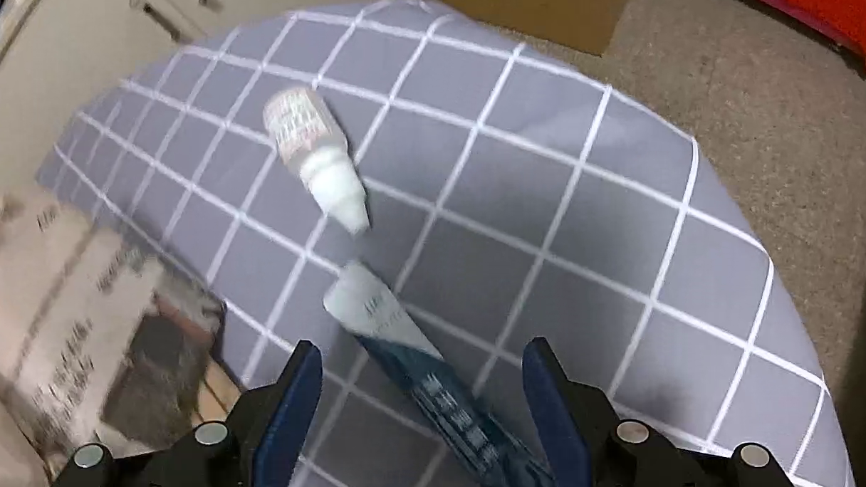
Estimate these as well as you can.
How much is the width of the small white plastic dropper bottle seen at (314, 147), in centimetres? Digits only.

2.2

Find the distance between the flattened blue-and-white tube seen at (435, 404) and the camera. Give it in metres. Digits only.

0.122

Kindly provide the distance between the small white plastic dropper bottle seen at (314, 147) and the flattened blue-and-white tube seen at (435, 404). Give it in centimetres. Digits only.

9.2

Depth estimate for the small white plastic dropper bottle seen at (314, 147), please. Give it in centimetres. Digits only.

14.6

